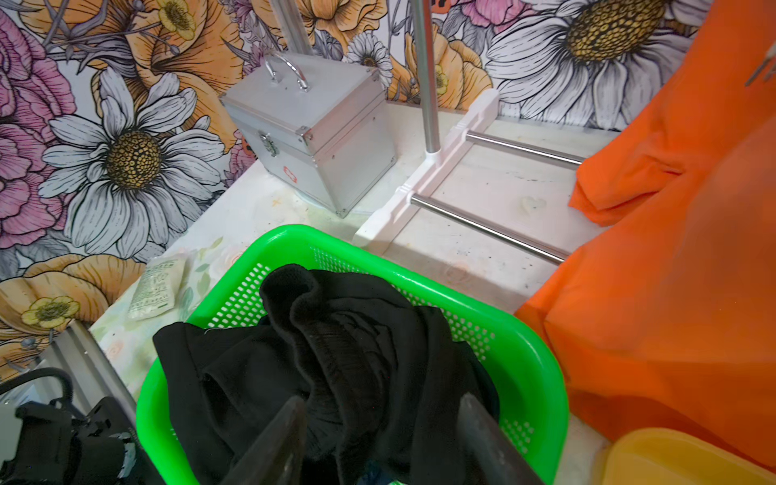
**Q: lateral offset of the black shorts at <335, 336> from the end effector's fingertips. [cm] Number only. Use signs: + is right.**
-4.2

**Teleop check — nudging the hand 20cm forward, would it still be short of the black shorts at <335, 336>? Return a boolean.**
False

**how far left-right is the green basket at <541, 377> relative to the hand
[cm] Number only. Count right as positive.**
12.8

**Along the viewing direction, how far away is the green basket at <541, 377> in cm? Number only.**
21.8

